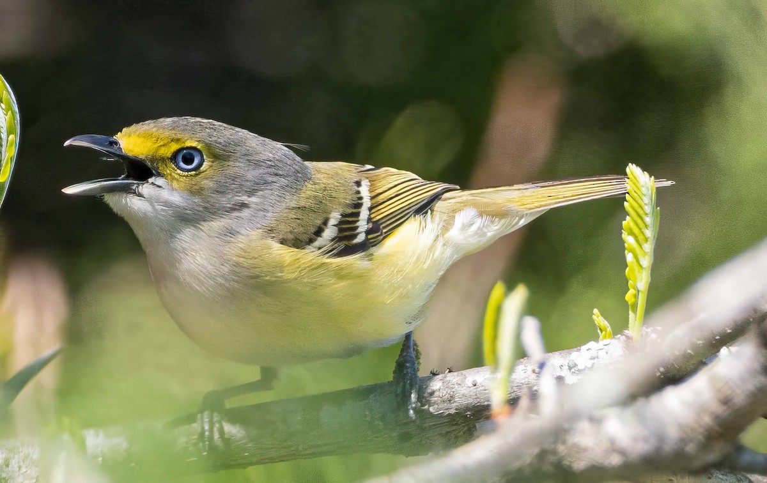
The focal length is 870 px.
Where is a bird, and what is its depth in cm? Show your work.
Location: (302, 241)
Edges: (68, 191), (670, 181)
Size in pixels = √((670 - 68)² + (191 - 181)²) = 602 px
Real size ≈ 11.8 cm
Depth = focal length · real size / size in pixels = 870 · 11.8 / 602 = 17.1 cm
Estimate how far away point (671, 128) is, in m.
0.192
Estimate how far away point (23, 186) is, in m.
0.188
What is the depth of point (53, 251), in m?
0.180
